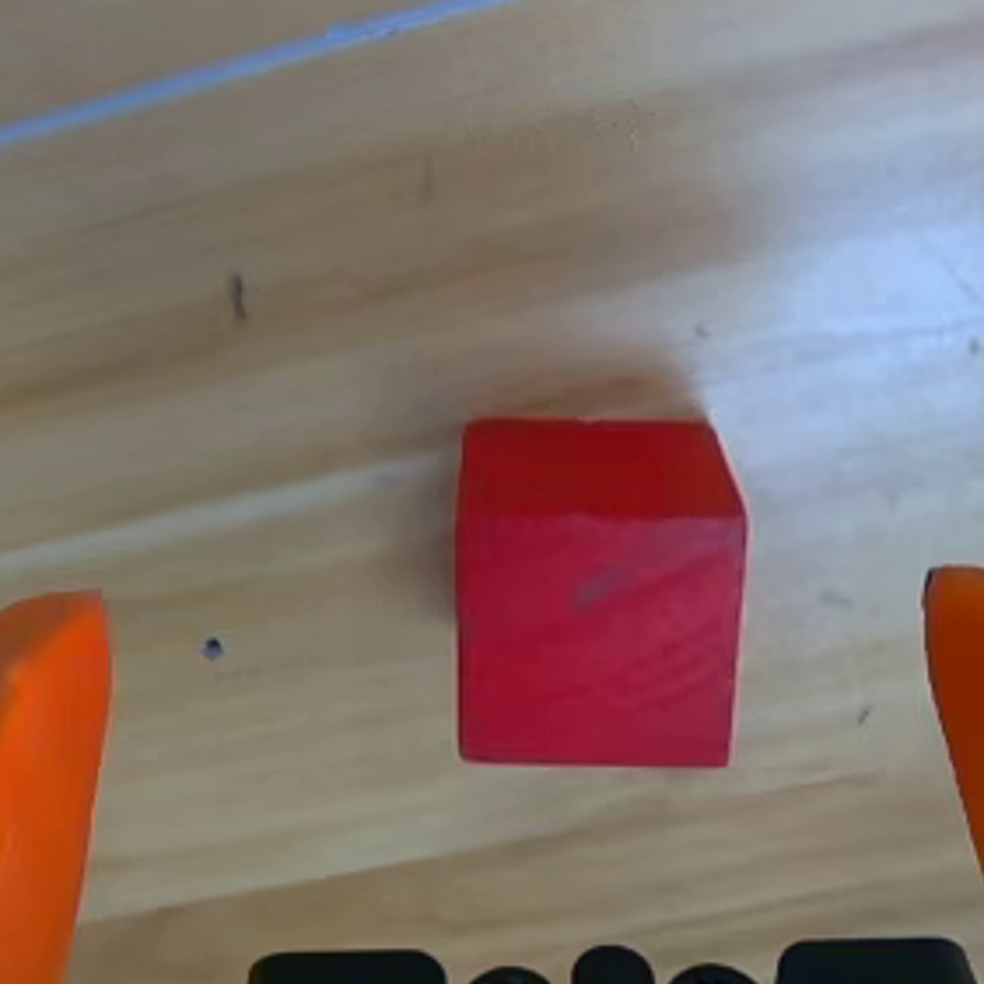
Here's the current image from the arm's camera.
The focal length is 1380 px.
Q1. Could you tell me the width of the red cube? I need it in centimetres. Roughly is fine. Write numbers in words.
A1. Four centimetres.

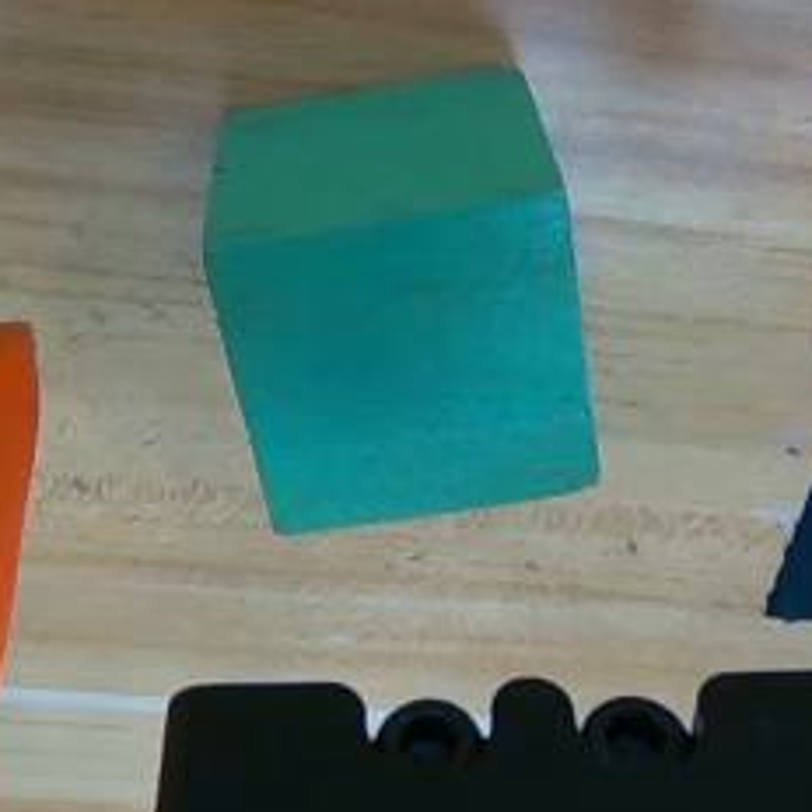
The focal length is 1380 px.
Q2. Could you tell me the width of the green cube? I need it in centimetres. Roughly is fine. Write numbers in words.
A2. Four centimetres.

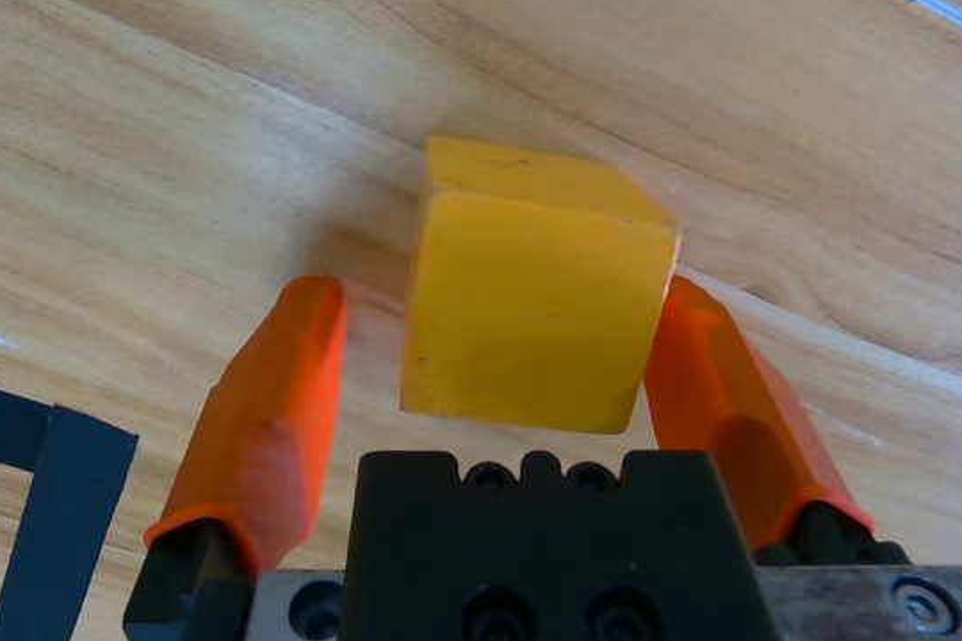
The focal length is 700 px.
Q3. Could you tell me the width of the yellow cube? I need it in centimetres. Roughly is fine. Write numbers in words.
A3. Four centimetres.

